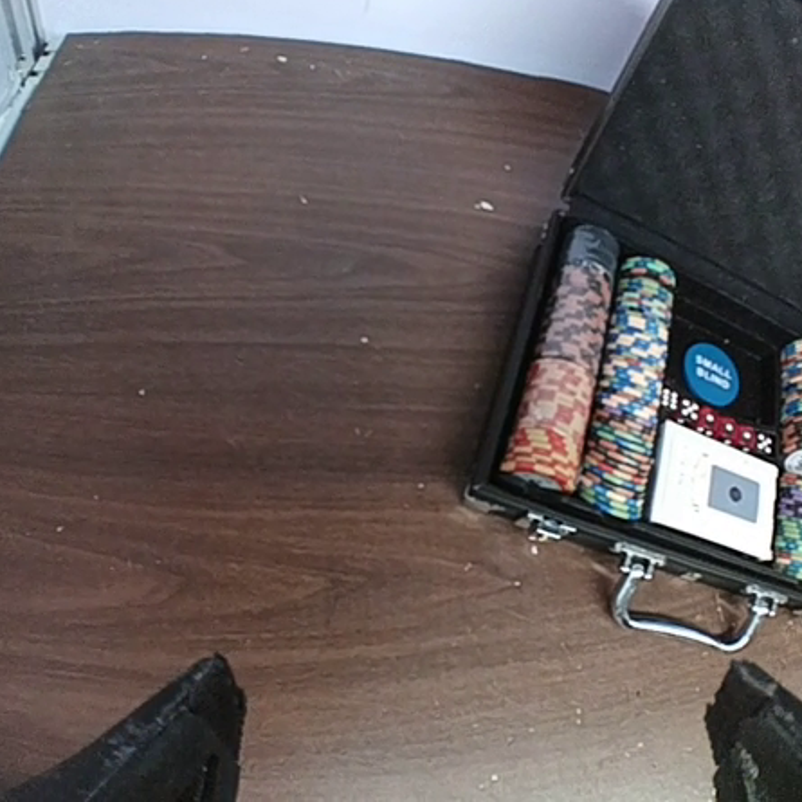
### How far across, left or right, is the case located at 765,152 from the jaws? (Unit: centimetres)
19.2 centimetres to the right, roughly.

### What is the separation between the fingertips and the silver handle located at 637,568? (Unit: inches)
About 9.4 inches straight-line.

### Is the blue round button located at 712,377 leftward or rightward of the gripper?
right

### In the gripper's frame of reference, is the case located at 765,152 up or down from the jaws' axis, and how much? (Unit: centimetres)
In the gripper's frame, the vertical correction needed to align with the case located at 765,152 is 8.5 centimetres up.

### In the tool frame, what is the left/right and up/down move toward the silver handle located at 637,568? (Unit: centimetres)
The in-plane displacement from the gripper axis to the silver handle located at 637,568 amounts to 8.8 centimetres to the right and 13.0 centimetres down.

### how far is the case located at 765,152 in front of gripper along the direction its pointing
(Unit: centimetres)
Approx. 32.3 centimetres.

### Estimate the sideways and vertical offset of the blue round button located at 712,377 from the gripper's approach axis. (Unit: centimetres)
Move the gripper 16.6 centimetres to the right and 7.3 centimetres down.

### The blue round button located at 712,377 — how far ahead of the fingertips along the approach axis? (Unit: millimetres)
Looks like 308 millimetres.

